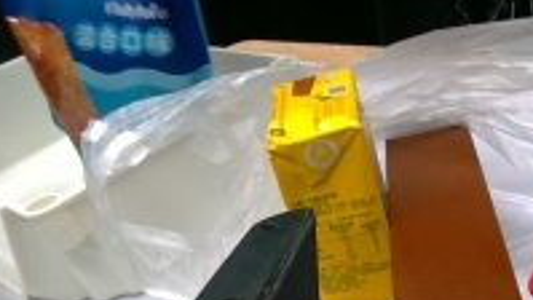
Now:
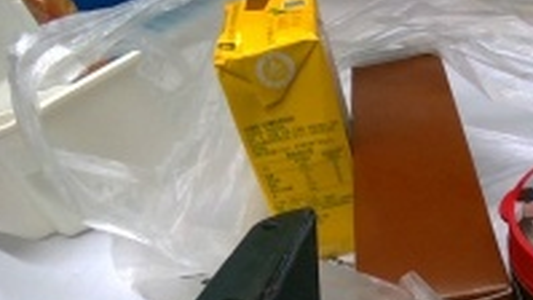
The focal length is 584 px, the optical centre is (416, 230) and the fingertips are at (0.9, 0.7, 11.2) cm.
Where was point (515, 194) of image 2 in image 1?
out of view
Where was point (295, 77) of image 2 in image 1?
[339, 159]
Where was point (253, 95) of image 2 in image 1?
[300, 175]
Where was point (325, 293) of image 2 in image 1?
out of view
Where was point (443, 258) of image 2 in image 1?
out of view
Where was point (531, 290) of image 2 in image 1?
out of view
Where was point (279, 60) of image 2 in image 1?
[325, 145]
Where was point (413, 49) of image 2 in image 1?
[443, 122]
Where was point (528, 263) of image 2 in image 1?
out of view
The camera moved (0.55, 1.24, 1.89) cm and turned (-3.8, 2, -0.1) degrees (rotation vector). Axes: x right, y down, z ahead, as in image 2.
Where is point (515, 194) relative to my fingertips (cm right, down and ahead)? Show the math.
Match in image 1: out of view, so can't triangulate
Estimated depth ≈ 17.4 cm
Right of the camera = (x − centre x) × depth ÷ focal length = (515 − 416) × 17.4 ÷ 584 = 2.9 cm
Down from the camera = (y − centre y) × depth ÷ focal length = (194 − 230) × 17.4 ÷ 584 = -1.1 cm
From the fingertips = (right, down, depth) − fingertips = (2.9, -1.1, 17.4) − (0.9, 0.7, 11.2) = (2.0, -1.8, 6.2) cm
If I closed now, would that point be between the fingertips? no
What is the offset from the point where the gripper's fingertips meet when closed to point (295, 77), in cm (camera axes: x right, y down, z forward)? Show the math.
Match in image 1: (339, 159)
Lens distortion: small
With the camera's turn undone = (339, 159) rotated by (3.8, -2, 0.1) degrees = (317, 119)
Shift in y = 119 − 77 = 42 px
Pixels from centre = 119 − 230 = -111 px
Depth = (focal length × move down − pixels from centre × move ahead) ÷ shift = (584 × 1.24 − (-111) × 1.89) ÷ 42 = (724.16 − (-209.79)) ÷ 42 = 933.95 ÷ 42 = 22.2 cm
Right of the camera = (x − centre x) × depth ÷ focal length = (295 − 416) × 22.2 ÷ 584 = -4.6 cm
Down from the camera = (y − centre y) × depth ÷ focal length = (77 − 230) × 22.2 ÷ 584 = -5.8 cm
From the fingertips = (right, down, depth) − fingertips = (-4.6, -5.8, 22.2) − (0.9, 0.7, 11.2) = (-5.5, -6.5, 11.0) cm
If I closed now, would that point be between the fingertips? no
